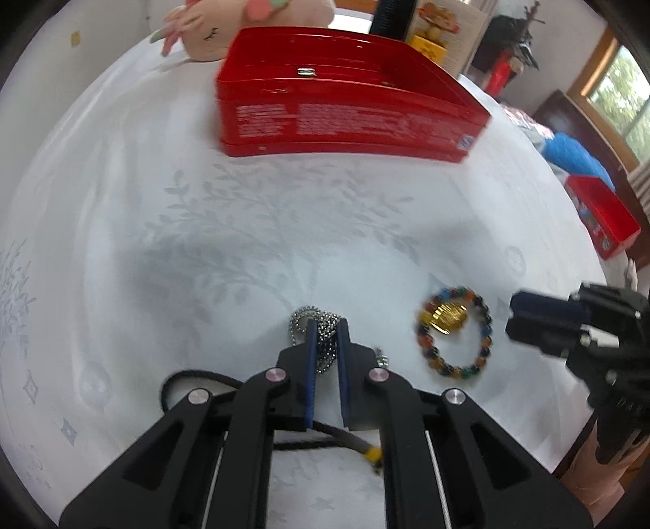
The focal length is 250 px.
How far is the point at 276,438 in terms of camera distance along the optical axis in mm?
105

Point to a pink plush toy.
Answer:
(228, 24)

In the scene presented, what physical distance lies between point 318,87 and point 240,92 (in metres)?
0.052

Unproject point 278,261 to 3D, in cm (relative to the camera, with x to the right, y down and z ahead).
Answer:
(-2.9, -0.4, 14.8)

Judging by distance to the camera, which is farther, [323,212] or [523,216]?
[523,216]

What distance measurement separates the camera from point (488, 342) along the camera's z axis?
0.467 ft

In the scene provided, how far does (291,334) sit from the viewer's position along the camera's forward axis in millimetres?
130

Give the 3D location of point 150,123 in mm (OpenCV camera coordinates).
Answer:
(-192, -158, 189)

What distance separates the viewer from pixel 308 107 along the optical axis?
0.152 meters

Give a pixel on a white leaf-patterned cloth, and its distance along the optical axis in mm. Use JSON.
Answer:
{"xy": [243, 227], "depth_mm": 153}

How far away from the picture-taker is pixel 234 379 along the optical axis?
11.4 centimetres

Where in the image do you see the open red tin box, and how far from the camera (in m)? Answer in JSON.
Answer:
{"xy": [345, 97], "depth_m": 0.148}

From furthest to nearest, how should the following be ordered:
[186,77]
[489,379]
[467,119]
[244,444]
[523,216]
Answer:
1. [186,77]
2. [523,216]
3. [467,119]
4. [489,379]
5. [244,444]

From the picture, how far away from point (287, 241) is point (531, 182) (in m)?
0.363

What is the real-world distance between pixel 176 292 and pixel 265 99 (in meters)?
0.137

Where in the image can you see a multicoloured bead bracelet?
[454,332]

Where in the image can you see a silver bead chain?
(320, 325)

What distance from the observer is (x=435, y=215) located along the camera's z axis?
185 millimetres

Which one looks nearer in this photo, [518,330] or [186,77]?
[518,330]

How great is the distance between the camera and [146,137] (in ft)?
0.586

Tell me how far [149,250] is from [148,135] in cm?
14.6

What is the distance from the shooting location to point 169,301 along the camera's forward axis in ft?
0.413
